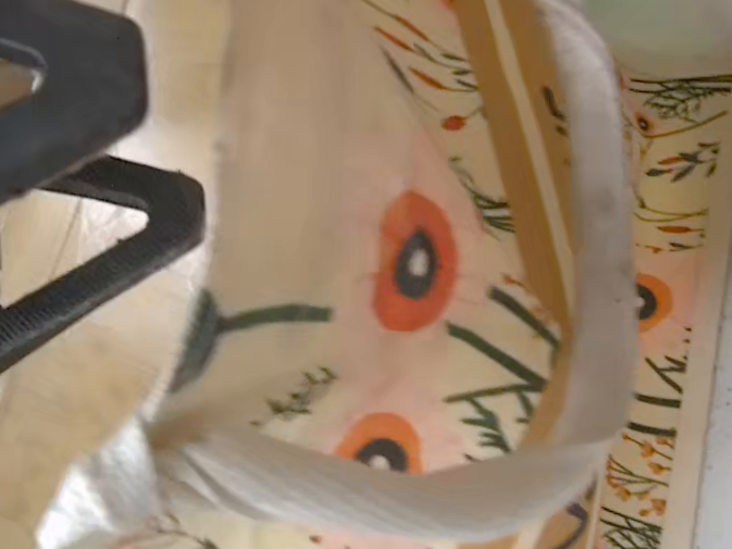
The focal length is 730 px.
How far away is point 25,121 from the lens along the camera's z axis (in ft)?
0.34

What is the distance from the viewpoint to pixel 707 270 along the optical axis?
0.37m

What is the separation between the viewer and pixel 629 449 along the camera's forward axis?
358 millimetres

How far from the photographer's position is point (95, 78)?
10.9 cm

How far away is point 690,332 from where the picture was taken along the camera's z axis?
361 mm

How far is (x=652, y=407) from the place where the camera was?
359mm

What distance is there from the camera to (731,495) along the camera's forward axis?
0.32m

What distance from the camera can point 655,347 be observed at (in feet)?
1.21

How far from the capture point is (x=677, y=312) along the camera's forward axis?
36.9 centimetres
